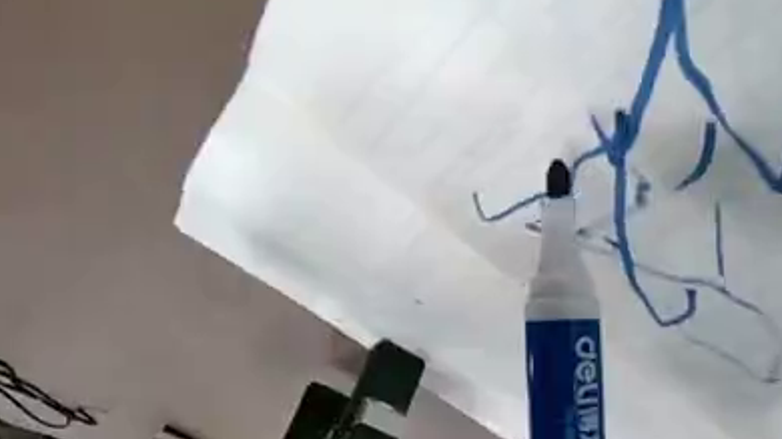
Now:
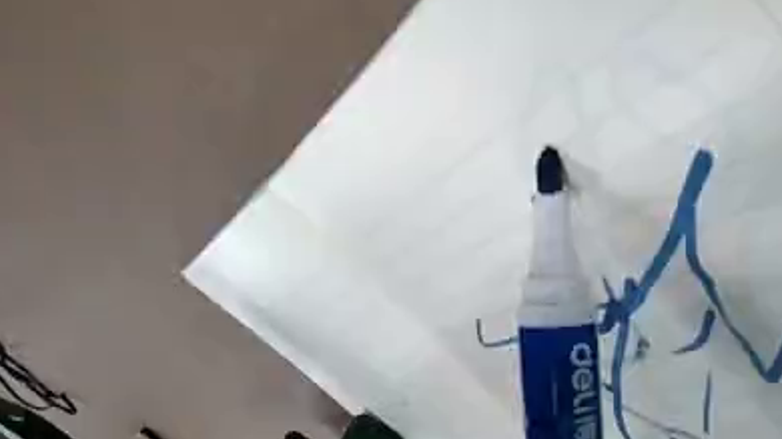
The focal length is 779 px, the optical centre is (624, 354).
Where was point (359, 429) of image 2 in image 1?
[378, 360]
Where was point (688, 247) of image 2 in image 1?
[678, 46]
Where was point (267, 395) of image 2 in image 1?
[279, 353]
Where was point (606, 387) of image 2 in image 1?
[617, 238]
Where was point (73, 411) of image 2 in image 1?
[93, 423]
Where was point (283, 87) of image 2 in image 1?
out of view
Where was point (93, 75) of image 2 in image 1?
[39, 12]
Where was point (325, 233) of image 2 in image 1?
[307, 129]
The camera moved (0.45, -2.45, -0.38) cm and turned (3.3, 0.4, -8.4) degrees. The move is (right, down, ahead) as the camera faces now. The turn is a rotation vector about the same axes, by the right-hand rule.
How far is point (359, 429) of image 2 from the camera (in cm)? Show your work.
Match in image 1: (378, 360)
Lens distortion: small
With the camera's turn undone = (378, 360) rotated by (-3.3, -0.4, 8.4) degrees = (370, 368)
Shift in y = 368 - 429 = -61 px
Pixels from centre = 368 - 354 = 14 px
Depth = (focal length * move down - pixels from centre * move ahead) / shift = (779 * (-2.45) - 14 * (-0.38)) / (-61) = (-1908.55 - (-5.32)) / (-61) = -1903.23 / (-61) = 31.2 cm
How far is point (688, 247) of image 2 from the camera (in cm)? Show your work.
Match in image 1: (678, 46)
Lens distortion: small
With the camera's turn undone = (678, 46) rotated by (-3.3, -0.4, 8.4) degrees = (712, 107)
Shift in y = 107 - 247 = -140 px
Pixels from centre = 107 - 354 = -247 px
Depth = (focal length * move down - pixels from centre * move ahead) / shift = (779 * (-2.45) - (-247) * (-0.38)) / (-140) = (-1908.55 - 93.86) / (-140) = -2002.41 / (-140) = 14.3 cm
